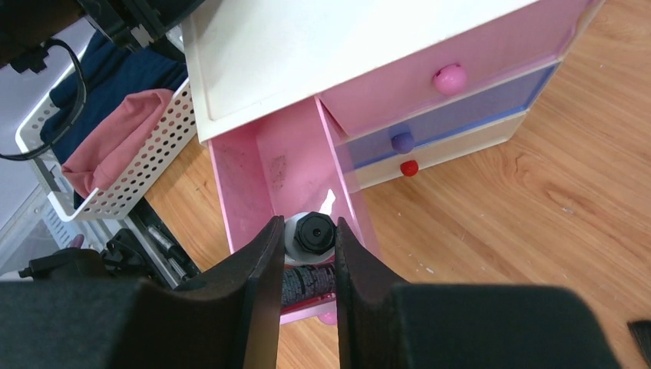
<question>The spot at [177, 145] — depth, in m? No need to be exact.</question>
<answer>0.49 metres</answer>
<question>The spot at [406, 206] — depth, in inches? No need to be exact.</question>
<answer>15 inches</answer>
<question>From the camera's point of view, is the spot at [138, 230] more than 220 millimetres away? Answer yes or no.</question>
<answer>Yes</answer>
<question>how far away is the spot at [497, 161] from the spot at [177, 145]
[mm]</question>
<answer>429 millimetres</answer>
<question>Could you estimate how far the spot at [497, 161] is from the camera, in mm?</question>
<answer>365 millimetres</answer>
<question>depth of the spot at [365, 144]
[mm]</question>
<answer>277 millimetres</answer>
